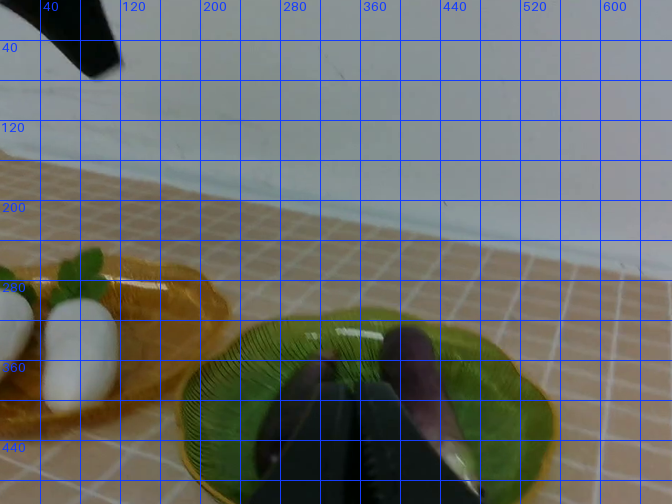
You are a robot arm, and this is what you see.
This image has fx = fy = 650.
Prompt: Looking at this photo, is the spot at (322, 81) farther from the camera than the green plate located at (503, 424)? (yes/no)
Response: yes

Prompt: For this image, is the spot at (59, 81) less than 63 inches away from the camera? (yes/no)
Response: yes

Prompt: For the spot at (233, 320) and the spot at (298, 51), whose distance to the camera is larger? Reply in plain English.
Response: The spot at (298, 51), I'd say.

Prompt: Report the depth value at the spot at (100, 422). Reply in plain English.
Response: It's 18.0 inches away.

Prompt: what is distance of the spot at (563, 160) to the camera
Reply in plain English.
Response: Approximately 27.5 inches.

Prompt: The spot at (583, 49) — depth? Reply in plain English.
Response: 25.3 inches.

